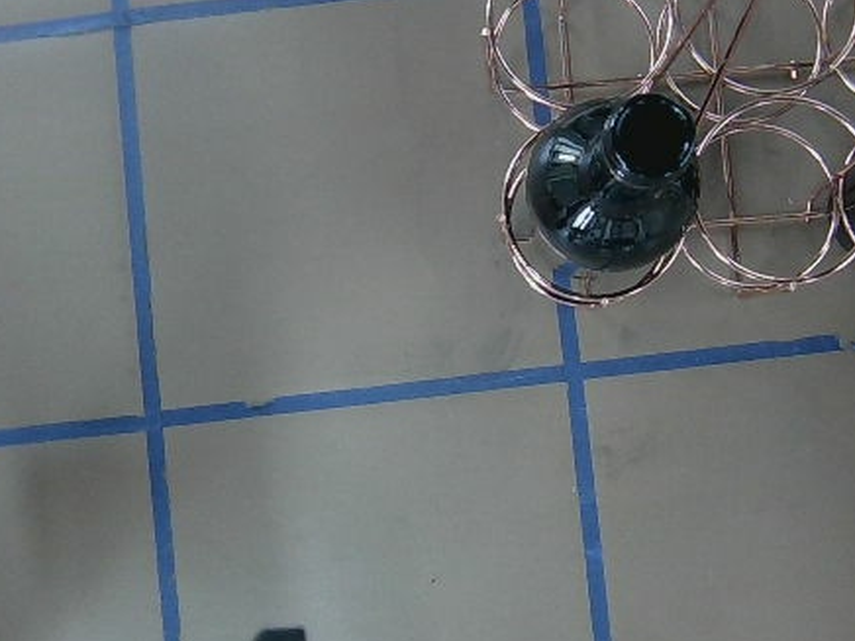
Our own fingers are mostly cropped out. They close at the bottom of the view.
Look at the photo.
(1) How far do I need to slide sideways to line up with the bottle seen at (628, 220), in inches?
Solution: 1.2 inches right.
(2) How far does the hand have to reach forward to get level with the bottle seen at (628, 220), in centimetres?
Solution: 19.4 centimetres.
